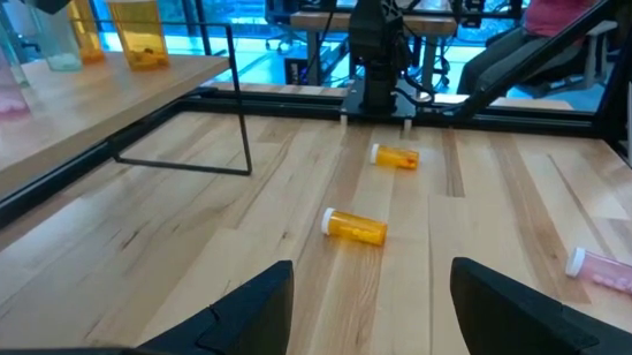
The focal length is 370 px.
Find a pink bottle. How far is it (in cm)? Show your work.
Location: (591, 266)
Edge pixels: (607, 288), (615, 261)
Span in the image = sqrt((615 - 607)^2 + (288 - 261)^2) = 28 px
Physical span: about 2.4 cm
Distance from the camera = focal length * physical span / span in the image = 370 * 2.4 / 28 = 31.7 cm
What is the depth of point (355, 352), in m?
0.272
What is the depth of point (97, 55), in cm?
38.8
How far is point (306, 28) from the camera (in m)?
1.843
